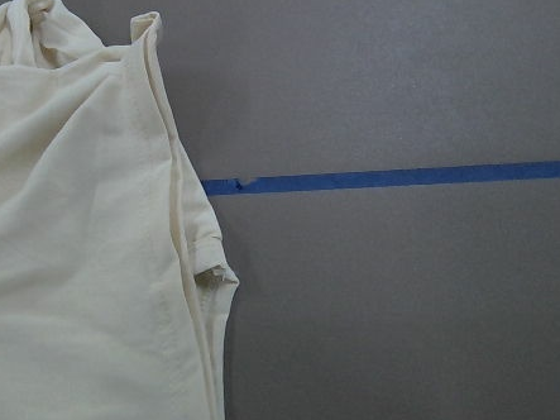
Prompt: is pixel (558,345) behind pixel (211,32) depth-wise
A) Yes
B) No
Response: B) No

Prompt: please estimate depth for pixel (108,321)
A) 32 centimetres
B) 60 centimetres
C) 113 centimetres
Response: A) 32 centimetres

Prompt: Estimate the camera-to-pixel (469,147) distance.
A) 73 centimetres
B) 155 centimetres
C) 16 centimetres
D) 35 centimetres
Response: D) 35 centimetres

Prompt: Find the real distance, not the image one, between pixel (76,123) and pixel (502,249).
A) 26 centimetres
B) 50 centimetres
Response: A) 26 centimetres

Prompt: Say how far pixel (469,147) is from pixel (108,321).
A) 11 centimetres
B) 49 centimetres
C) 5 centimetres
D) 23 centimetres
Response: D) 23 centimetres

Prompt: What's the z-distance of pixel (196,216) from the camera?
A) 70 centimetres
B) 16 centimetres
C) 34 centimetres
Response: C) 34 centimetres

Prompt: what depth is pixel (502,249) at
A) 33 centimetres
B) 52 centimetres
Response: A) 33 centimetres

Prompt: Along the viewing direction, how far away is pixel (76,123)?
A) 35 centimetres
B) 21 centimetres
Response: A) 35 centimetres

